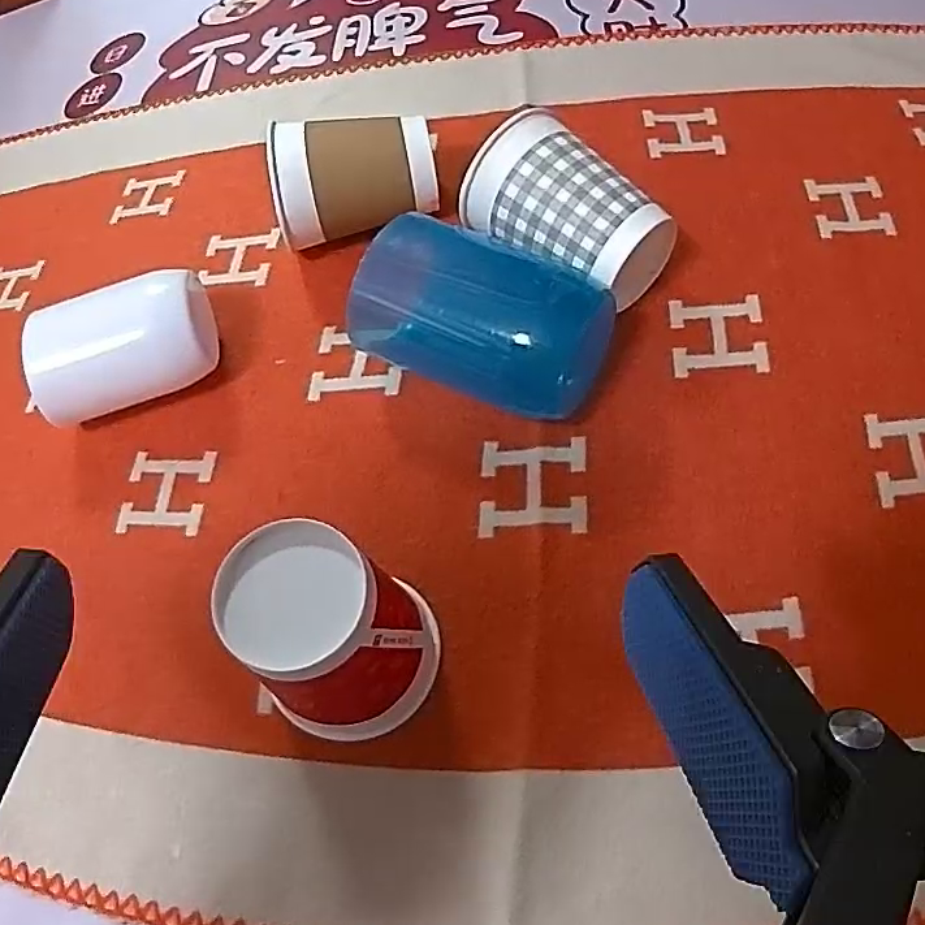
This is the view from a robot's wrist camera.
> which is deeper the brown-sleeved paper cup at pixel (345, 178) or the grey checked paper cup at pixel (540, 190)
The brown-sleeved paper cup is farther.
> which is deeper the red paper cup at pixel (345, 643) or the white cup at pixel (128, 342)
The white cup is farther.
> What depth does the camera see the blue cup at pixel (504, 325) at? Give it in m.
I'd say 0.322 metres.
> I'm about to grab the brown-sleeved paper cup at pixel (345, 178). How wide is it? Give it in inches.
Around 2.4 inches across.
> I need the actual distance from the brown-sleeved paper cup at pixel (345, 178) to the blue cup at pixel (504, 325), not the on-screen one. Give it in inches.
About 5.3 inches apart.
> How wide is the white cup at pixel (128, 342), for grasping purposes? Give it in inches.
The white cup at pixel (128, 342): about 2.4 inches.
